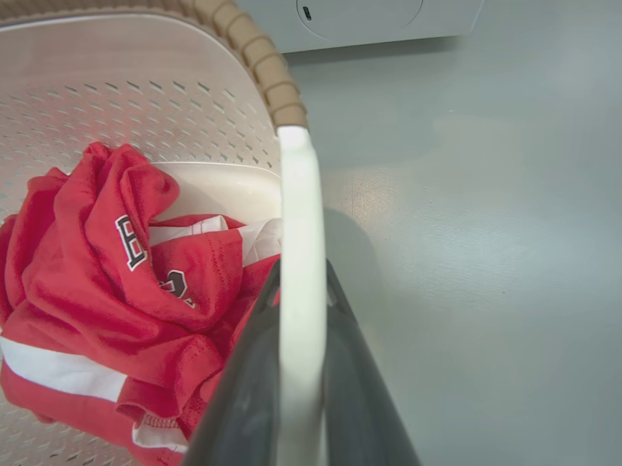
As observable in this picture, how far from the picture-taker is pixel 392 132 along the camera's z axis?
0.345 metres

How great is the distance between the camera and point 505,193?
0.322 m

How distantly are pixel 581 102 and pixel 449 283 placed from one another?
21.8 centimetres

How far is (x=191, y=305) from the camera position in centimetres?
14.5

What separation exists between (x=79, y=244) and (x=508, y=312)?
350 mm

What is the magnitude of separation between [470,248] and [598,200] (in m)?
0.125

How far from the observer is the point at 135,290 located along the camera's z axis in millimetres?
138

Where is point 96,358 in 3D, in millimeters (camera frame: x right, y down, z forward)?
(-93, 55, 134)

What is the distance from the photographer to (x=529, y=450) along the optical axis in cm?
23.8

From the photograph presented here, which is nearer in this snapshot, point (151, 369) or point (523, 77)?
point (151, 369)

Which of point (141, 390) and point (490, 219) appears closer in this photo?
point (141, 390)

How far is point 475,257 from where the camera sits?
0.322m

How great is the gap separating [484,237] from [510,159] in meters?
0.082

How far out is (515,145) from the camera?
1.061 feet

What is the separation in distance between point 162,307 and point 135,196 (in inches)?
2.31

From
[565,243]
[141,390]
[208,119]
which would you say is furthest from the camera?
[565,243]

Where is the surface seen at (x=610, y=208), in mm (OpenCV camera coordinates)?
(285, -24, 295)

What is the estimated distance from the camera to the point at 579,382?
279 millimetres

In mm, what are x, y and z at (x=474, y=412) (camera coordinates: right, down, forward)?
(142, 156, 261)

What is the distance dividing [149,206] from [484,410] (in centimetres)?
30.3

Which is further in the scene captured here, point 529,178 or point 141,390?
point 529,178

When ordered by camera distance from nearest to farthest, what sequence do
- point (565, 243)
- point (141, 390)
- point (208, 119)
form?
point (141, 390) → point (208, 119) → point (565, 243)

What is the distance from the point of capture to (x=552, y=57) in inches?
12.63
